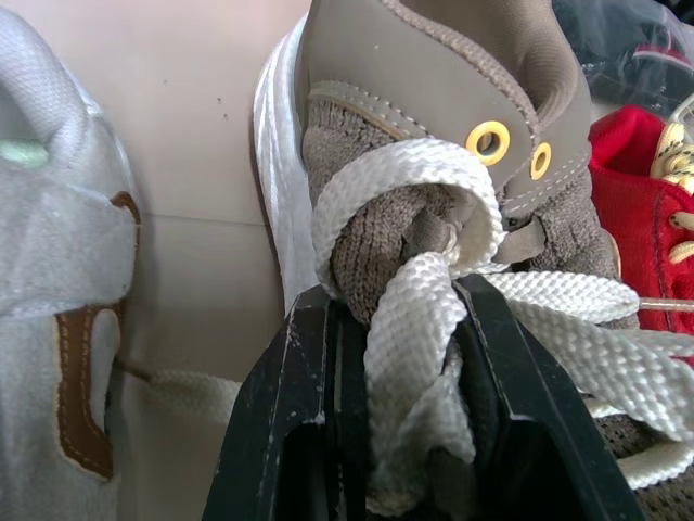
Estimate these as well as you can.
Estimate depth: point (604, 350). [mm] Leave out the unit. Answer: 70
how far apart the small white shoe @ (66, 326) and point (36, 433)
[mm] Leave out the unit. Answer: 21
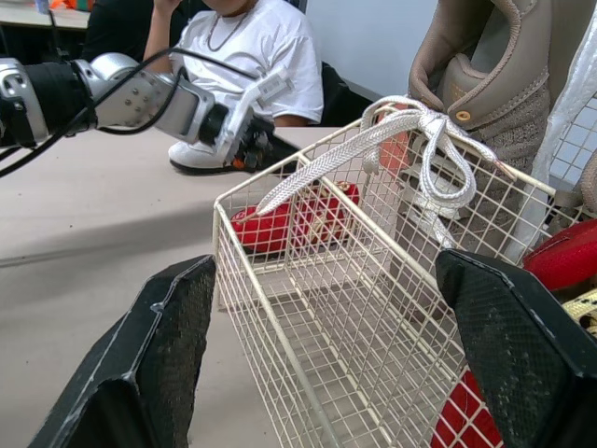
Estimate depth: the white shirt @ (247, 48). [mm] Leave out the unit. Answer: 889
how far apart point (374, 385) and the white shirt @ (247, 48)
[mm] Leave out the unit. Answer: 855
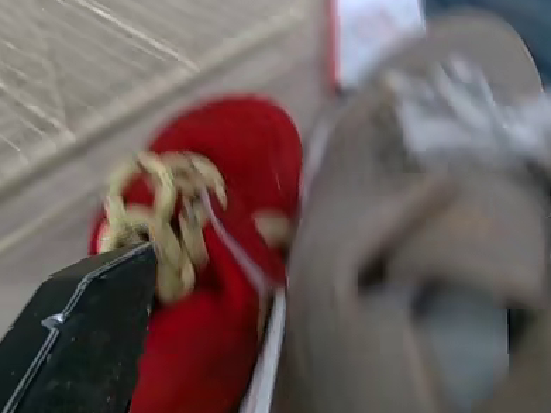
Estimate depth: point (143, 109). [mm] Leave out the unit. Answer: 286
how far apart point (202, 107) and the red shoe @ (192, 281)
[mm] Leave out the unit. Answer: 90
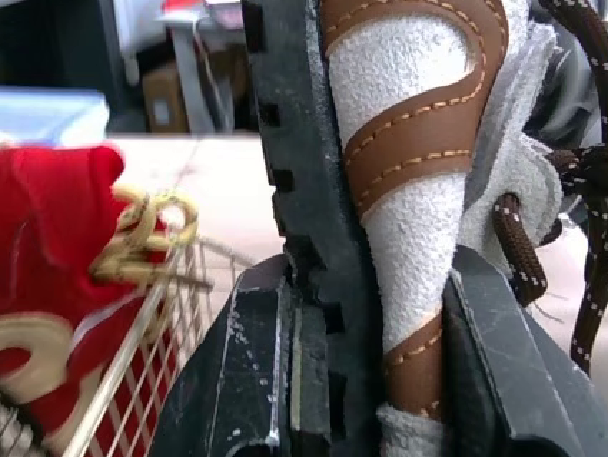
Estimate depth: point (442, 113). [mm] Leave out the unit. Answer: 73
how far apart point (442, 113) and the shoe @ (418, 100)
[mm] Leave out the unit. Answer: 4
